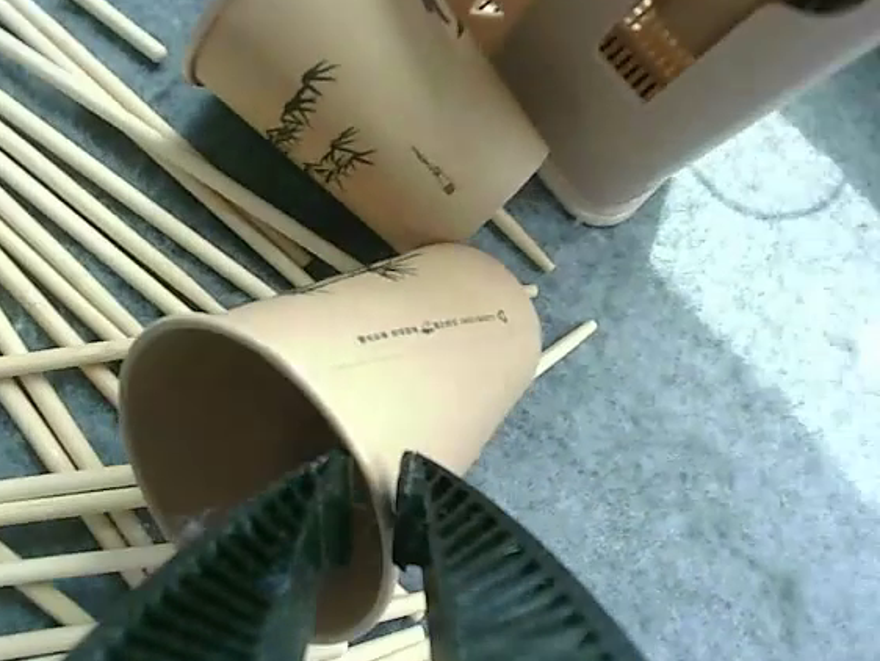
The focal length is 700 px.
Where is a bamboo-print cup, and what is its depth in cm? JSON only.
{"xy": [345, 61], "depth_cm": 17.3}
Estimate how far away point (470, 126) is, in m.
0.185
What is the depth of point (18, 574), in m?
0.180
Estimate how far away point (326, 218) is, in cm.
23.1
